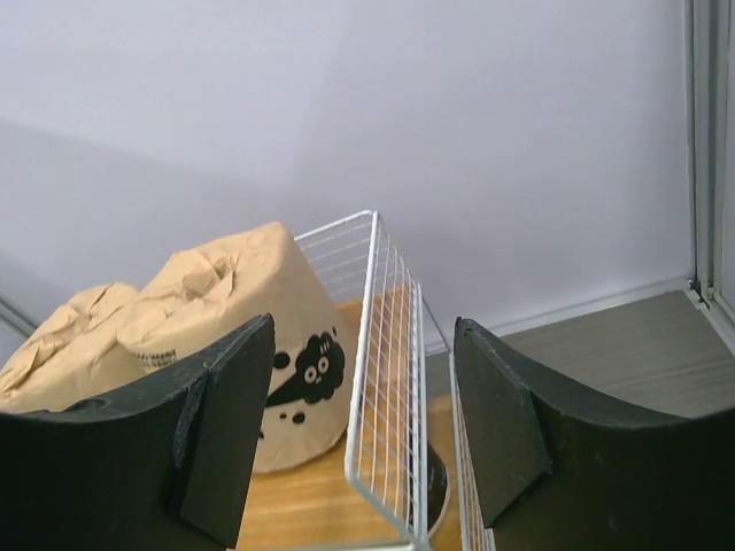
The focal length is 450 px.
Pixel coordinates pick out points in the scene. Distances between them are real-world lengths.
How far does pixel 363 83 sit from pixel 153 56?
0.879ft

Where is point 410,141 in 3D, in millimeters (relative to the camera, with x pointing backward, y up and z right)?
(-614, 182, 57)

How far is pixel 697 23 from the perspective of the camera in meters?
0.49

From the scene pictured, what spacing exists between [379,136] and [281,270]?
17.05 inches

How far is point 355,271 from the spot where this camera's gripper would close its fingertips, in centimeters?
62.0

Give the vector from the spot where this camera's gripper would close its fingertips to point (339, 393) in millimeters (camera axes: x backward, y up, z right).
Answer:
(-106, -49, -14)

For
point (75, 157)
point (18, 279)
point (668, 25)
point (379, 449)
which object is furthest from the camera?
point (18, 279)

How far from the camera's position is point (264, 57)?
555mm

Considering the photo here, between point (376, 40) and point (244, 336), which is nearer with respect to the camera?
point (244, 336)

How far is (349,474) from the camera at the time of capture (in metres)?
0.18

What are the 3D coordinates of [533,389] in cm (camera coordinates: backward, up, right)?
(-8.5, -2.2, 3.1)

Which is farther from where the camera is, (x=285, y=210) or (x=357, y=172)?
(x=285, y=210)

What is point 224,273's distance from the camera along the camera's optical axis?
24.4 cm

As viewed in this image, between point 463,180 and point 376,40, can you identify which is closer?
point 376,40

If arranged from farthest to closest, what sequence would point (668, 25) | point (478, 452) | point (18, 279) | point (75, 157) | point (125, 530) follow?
point (18, 279), point (75, 157), point (668, 25), point (478, 452), point (125, 530)

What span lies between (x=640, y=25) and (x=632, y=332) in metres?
0.43

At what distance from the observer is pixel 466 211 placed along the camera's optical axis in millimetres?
681

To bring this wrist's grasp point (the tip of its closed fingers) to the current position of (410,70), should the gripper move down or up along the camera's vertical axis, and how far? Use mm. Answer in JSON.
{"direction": "up", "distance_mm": 271}

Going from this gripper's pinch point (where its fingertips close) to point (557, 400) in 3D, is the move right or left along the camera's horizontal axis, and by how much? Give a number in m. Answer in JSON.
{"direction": "right", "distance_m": 0.036}

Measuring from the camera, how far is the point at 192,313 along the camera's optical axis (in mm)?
216

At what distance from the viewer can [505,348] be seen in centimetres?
11.2

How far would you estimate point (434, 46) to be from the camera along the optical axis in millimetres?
536

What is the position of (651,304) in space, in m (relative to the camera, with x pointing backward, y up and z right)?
(-0.710, -0.048, 0.450)

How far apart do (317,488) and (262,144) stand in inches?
19.74

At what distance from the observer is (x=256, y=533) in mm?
246

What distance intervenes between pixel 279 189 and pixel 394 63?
0.25 meters

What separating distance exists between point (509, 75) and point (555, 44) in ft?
0.19
